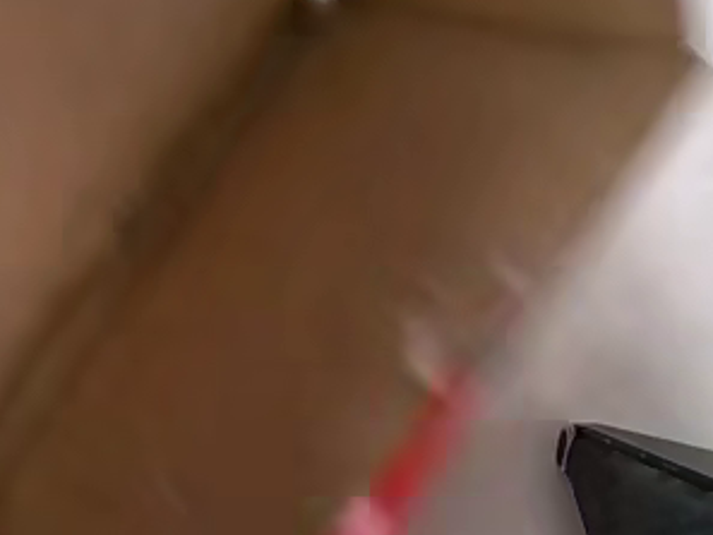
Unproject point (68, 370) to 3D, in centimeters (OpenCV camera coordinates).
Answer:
(-3.6, 1.3, 11.3)

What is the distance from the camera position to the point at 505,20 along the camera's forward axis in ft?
0.343

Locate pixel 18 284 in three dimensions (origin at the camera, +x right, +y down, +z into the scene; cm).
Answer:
(-4.0, 0.2, 10.8)

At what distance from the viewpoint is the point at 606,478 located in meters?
0.095

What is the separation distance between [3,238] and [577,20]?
0.216 feet

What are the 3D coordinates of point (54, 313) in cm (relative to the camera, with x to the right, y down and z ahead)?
(-3.7, 0.5, 11.3)

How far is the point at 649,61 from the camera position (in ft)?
0.311

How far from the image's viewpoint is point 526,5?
0.331 ft

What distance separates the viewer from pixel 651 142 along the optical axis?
0.092 meters

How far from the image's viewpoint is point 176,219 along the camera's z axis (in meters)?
0.118

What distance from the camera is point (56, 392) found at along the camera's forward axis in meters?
0.112

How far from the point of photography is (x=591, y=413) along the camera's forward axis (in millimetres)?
117

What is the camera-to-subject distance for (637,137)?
9.2 centimetres
